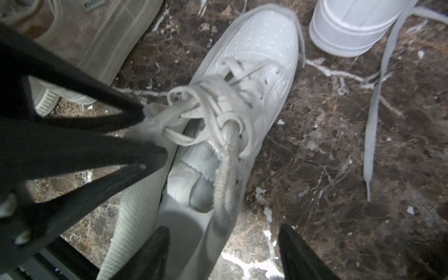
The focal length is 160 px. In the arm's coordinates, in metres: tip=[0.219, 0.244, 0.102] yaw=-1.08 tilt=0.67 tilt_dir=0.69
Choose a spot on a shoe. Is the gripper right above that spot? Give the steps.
Shoe: at (229, 105)
Spot straight below the gripper: (222, 233)
Offset right in the image ≈ 0.005 m
Offset up in the image ≈ 0.073 m
Image right, in the arm's axes = (cos(yaw), sin(yaw)) = (cos(-1.08), sin(-1.08)) = (0.471, -0.882)
Image up, in the arm's axes = (-sin(yaw), cos(yaw)) = (0.882, 0.471)
Move = offset right · image right + offset up · image up = 0.005 · (0.471, -0.882) + 0.073 · (0.882, 0.471) = (0.067, 0.030) m
Goal = tip + move = (0.219, 0.244) + (0.067, 0.030) = (0.286, 0.274) m
Length of the move = √(0.067² + 0.030²) = 0.073 m
Lined up (within 0.02 m)? 0.073 ≥ 0.02, so no
